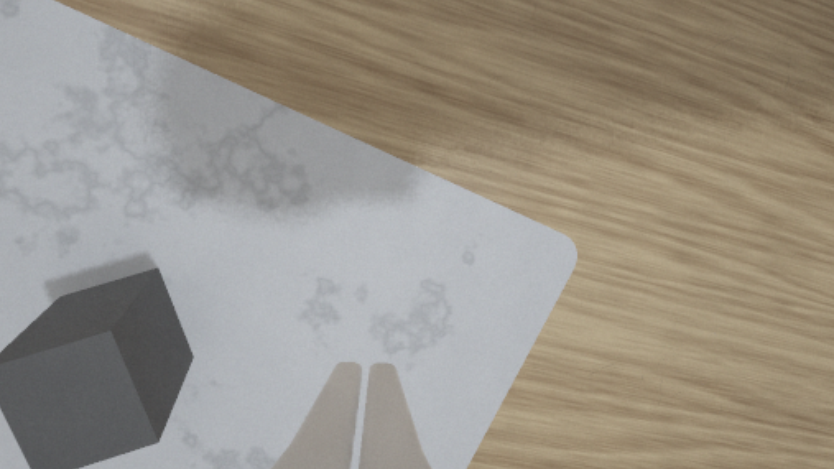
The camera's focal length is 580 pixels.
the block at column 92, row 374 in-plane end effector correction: Left 10.4 centimeters / down 4.3 centimeters
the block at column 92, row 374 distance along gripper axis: 6.7 centimeters
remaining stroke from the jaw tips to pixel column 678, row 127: 17.4 centimeters
